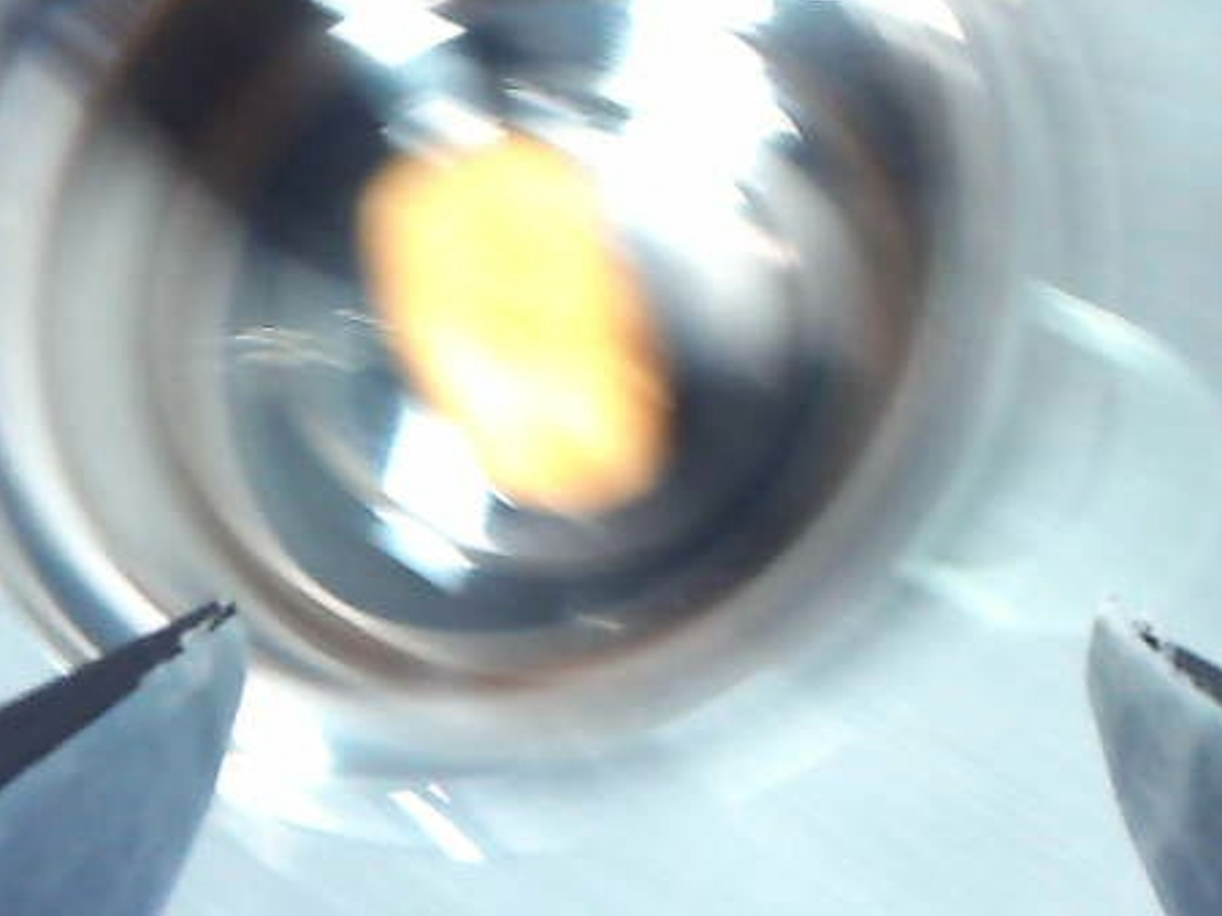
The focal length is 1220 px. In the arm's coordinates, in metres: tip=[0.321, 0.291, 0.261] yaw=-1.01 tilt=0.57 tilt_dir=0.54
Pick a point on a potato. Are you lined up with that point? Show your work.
Potato: pixel (521, 321)
Spot straight below the gripper: (670, 642)
Offset right in the picture ≈ -0.035 m
Offset up in the picture ≈ 0.070 m
Picture right, in the arm's axes = (cos(yaw), sin(yaw)) = (cos(-1.01), sin(-1.01)) = (0.532, -0.847)
Picture up, in the arm's axes = (-sin(yaw), cos(yaw)) = (0.847, 0.532)
Move = offset right · picture right + offset up · picture up = -0.035 · (0.532, -0.847) + 0.070 · (0.847, 0.532) = (0.041, 0.067) m
Target = tip + move = (0.321, 0.291) + (0.041, 0.067) = (0.362, 0.358) m
Distance to move = √(0.041² + 0.067²) = 0.079 m
Lined up (within 0.02 m)? 0.079 ≥ 0.02, so no
